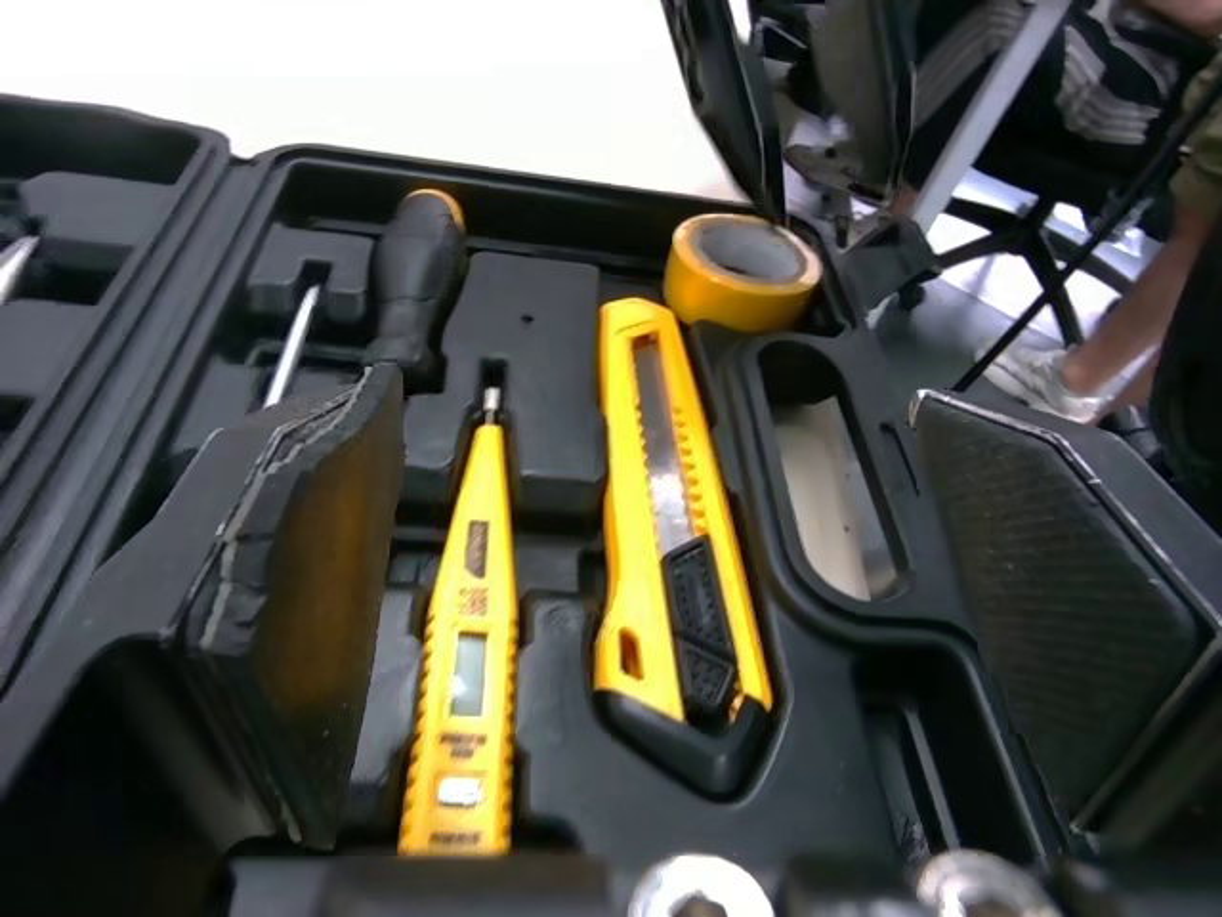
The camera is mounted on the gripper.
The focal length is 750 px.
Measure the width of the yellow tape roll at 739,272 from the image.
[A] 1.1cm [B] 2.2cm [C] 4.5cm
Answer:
[C]
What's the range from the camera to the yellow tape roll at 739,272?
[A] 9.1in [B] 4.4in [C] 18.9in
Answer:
[A]
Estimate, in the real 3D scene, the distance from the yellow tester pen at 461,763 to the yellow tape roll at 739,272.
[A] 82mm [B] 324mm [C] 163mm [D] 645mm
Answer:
[C]
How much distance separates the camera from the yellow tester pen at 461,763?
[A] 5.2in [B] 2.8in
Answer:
[A]
